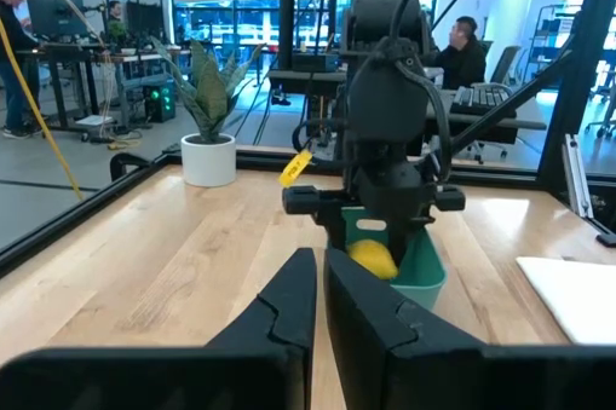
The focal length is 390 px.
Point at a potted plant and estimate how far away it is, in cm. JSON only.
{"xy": [208, 98], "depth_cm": 63.2}
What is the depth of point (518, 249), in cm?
49.4
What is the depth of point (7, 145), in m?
3.794
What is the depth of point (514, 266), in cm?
45.6
